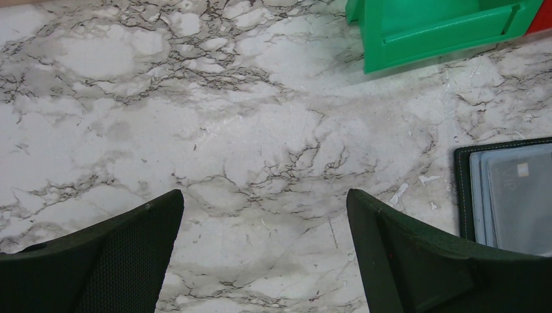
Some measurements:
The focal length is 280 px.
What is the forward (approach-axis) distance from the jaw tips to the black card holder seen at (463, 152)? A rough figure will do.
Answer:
8 centimetres ahead.
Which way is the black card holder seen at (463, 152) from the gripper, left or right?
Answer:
That's right.
